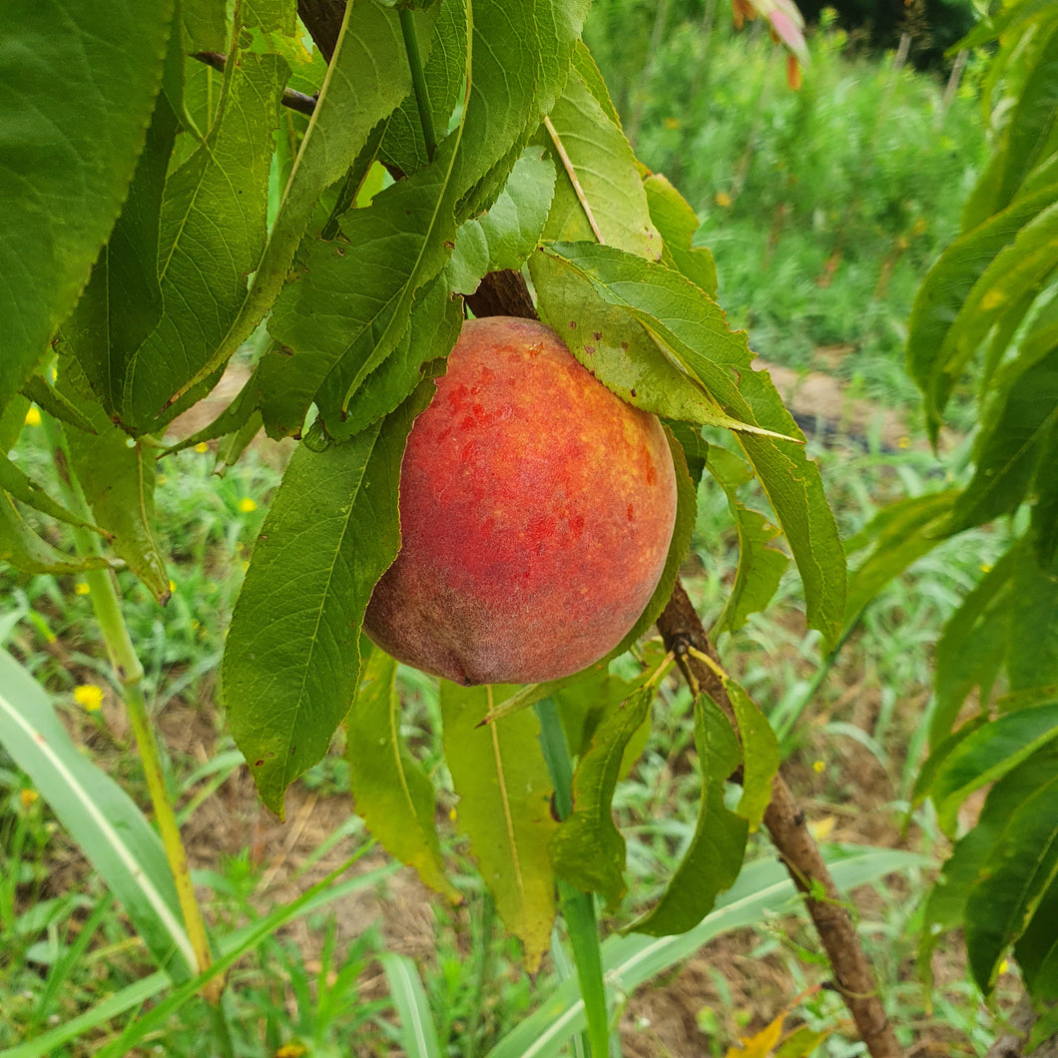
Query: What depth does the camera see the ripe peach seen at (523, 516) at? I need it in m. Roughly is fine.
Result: The ripe peach seen at (523, 516) sits about 0.28 m away.
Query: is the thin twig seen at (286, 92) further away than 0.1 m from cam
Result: yes
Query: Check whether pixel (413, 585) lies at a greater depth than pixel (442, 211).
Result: yes
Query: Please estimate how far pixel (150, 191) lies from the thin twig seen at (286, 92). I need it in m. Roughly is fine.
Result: It's about 0.05 m.
